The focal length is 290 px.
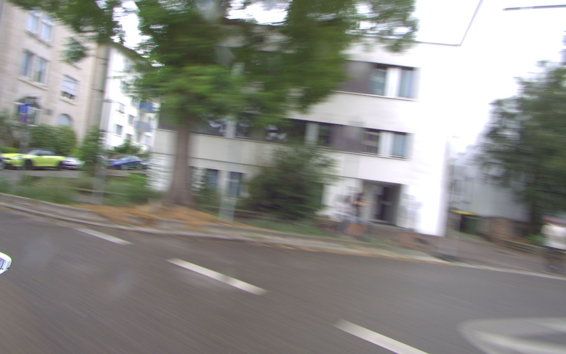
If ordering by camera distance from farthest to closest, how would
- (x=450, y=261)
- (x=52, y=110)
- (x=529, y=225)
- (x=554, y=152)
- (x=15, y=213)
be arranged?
(x=52, y=110) → (x=529, y=225) → (x=554, y=152) → (x=450, y=261) → (x=15, y=213)

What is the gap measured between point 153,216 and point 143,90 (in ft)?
10.9

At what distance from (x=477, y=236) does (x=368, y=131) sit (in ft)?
32.3

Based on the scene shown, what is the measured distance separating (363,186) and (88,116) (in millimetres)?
34382

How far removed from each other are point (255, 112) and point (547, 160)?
558 inches

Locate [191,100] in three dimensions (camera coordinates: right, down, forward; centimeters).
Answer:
(-207, -182, 649)

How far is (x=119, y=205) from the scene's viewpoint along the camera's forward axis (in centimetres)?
797

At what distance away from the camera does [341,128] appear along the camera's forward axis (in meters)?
15.7

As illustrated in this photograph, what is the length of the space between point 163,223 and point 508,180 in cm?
1713

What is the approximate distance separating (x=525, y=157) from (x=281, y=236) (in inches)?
619

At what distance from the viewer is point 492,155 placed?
16.6m

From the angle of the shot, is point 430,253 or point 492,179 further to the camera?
point 492,179

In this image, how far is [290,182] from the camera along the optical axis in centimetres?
1160

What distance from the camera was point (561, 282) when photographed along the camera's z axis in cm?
832

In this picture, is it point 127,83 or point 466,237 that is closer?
point 127,83

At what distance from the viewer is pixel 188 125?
787 centimetres

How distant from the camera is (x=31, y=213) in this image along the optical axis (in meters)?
7.18

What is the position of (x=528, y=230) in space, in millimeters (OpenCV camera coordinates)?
(13725, 2458, 16326)

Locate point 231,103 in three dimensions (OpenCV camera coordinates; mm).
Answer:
(-1091, -1626, 6058)

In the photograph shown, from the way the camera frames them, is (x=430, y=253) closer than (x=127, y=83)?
No

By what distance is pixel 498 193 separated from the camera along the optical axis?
1824 centimetres

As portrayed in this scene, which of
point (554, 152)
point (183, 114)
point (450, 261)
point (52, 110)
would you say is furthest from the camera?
point (52, 110)

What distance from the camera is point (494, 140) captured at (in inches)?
679
